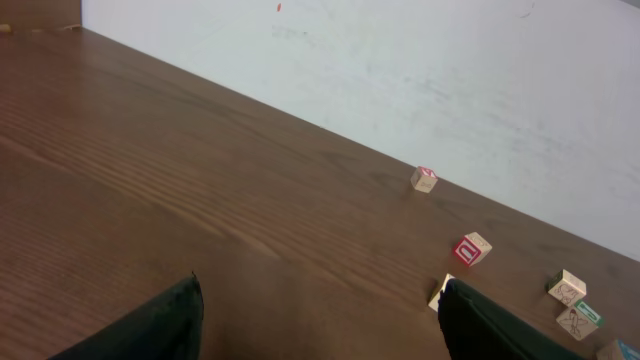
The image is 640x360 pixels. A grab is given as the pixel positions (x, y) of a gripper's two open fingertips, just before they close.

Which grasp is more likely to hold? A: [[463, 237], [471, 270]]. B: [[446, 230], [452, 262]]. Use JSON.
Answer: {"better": "A", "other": "slips"}

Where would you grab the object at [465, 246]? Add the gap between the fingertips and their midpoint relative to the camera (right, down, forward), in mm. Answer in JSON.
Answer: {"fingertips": [[453, 240], [485, 267]], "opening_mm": 51, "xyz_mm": [193, 96, 427]}

